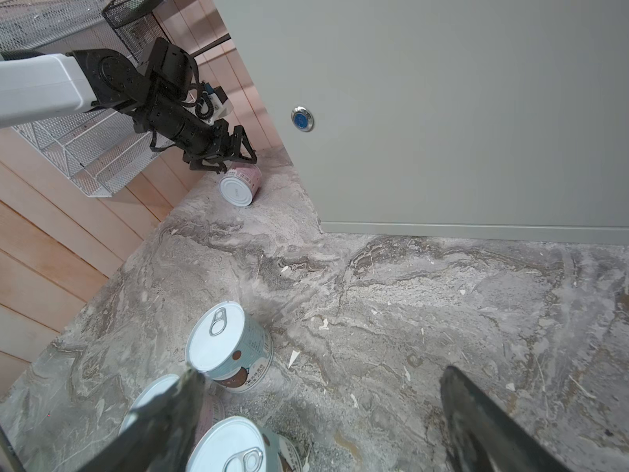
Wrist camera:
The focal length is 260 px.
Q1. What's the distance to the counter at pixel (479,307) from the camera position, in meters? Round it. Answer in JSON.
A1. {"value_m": 0.26}

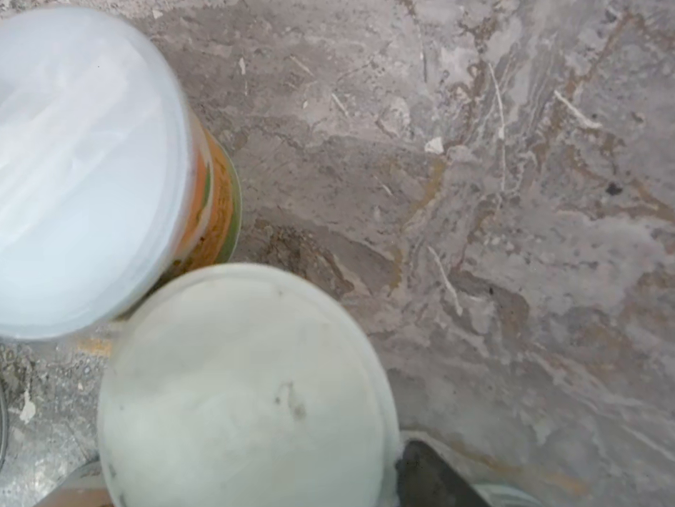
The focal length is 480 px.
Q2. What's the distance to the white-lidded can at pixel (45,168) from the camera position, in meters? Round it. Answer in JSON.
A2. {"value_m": 0.09}

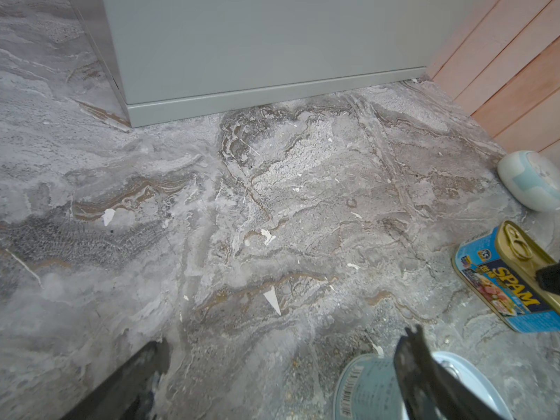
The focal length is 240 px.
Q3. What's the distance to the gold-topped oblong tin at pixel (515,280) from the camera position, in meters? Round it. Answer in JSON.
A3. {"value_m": 0.22}

